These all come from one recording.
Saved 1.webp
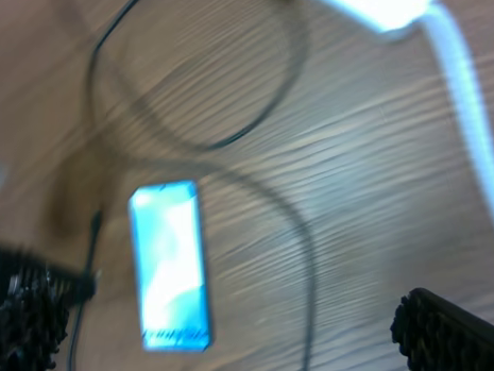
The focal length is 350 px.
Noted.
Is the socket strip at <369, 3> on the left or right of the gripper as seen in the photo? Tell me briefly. From what I can see, right.
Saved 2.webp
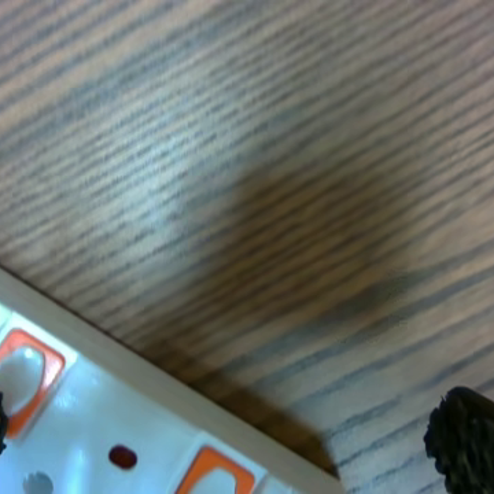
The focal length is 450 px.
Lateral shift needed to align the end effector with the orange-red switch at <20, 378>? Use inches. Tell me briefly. Maybe 1.9 inches to the left.
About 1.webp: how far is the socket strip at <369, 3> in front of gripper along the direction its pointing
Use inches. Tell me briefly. About 8.9 inches, forward only.
